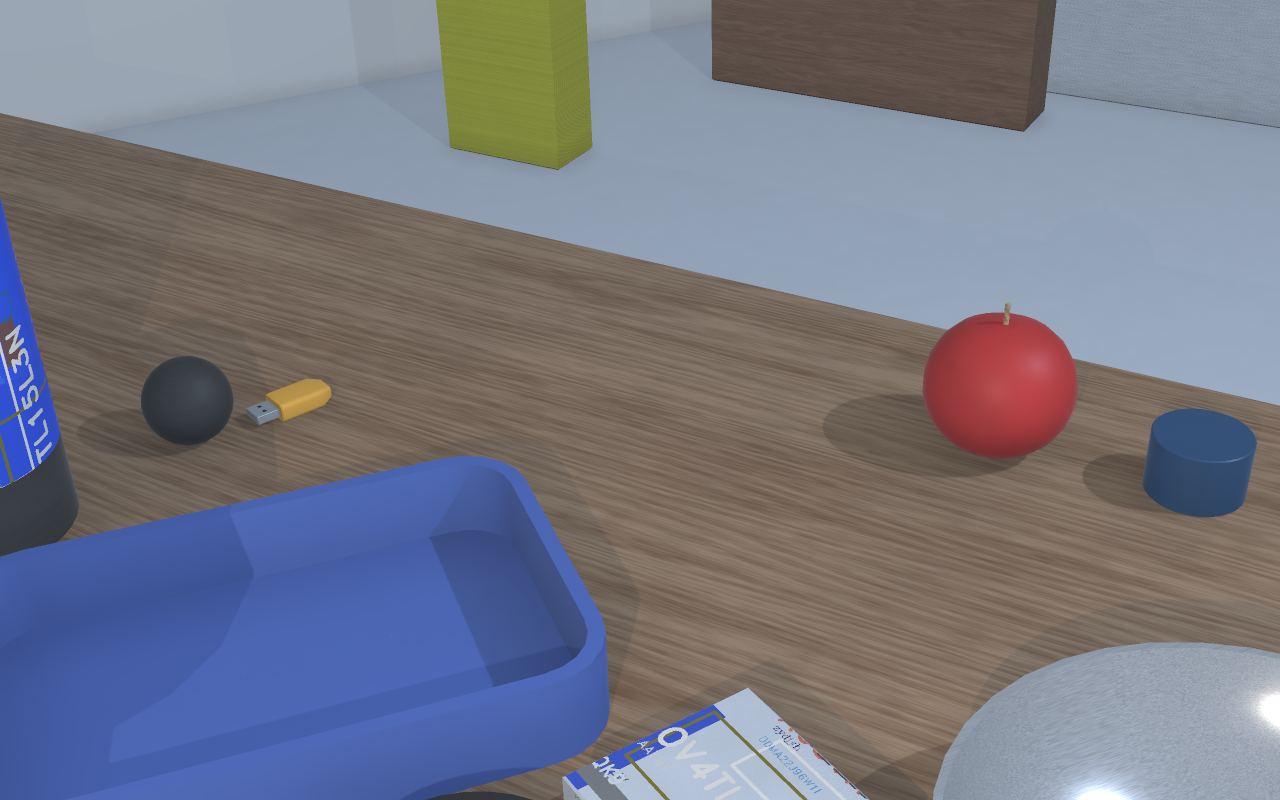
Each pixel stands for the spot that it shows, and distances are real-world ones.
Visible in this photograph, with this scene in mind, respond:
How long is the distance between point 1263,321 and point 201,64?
224.9cm

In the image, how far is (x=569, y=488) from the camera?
71.7 centimetres

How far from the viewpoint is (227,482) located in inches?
28.70

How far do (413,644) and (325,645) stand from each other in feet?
0.12

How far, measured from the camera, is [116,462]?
2.448 feet

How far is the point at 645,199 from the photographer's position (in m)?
3.01

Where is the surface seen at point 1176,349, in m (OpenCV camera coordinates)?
(0.843, -0.079, 2.460)

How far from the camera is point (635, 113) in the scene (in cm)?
340.5

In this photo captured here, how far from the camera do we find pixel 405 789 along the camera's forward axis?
1.793 ft

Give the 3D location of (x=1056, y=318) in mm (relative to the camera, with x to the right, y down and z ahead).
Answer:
(680, -133, 2558)

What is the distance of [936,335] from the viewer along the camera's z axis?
830mm

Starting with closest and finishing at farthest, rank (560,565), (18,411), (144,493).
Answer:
(560,565) → (18,411) → (144,493)

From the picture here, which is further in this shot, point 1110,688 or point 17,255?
point 17,255

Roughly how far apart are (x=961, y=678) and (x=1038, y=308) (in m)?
2.08

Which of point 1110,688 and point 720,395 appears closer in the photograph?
point 1110,688

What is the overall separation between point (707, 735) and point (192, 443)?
33.3cm

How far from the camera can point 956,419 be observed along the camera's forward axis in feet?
2.31
